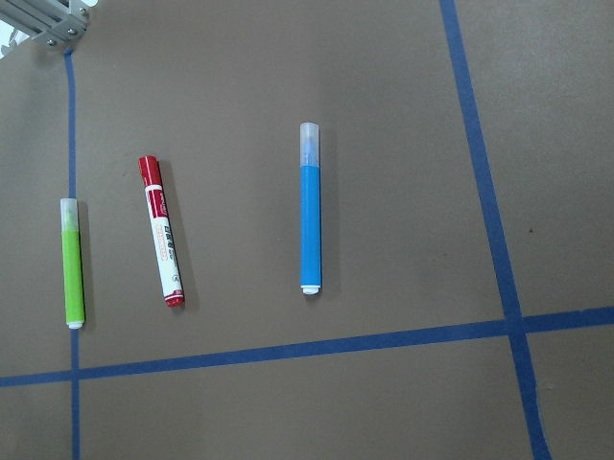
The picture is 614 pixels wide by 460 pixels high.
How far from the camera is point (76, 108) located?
1.609ft

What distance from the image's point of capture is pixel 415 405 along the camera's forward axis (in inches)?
11.58

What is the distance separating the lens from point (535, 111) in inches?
11.51

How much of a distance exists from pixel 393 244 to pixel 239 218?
0.444 ft

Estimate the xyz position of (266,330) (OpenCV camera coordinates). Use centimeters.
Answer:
(-3.2, 8.0, 34.9)

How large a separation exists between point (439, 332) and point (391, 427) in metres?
0.07

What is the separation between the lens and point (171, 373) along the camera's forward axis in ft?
1.25

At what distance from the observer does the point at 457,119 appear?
1.028ft

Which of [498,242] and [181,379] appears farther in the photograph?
[181,379]

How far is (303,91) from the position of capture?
370 mm

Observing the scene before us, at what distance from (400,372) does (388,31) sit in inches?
10.12

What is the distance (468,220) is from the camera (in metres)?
0.30

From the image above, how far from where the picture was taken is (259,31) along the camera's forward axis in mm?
400

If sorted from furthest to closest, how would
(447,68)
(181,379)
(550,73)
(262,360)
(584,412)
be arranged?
(181,379)
(262,360)
(447,68)
(550,73)
(584,412)

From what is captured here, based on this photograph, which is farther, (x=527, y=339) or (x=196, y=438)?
(x=196, y=438)

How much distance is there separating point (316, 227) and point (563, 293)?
6.63 inches

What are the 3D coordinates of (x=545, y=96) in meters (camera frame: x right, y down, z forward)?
(0.157, -0.087, 0.292)

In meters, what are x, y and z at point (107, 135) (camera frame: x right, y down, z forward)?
(-0.208, -0.097, 0.462)

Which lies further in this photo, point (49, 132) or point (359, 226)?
point (49, 132)

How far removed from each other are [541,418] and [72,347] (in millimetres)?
409

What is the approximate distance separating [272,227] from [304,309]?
0.235 feet

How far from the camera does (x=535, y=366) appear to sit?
26.9 cm

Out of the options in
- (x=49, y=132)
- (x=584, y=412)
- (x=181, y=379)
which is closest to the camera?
(x=584, y=412)
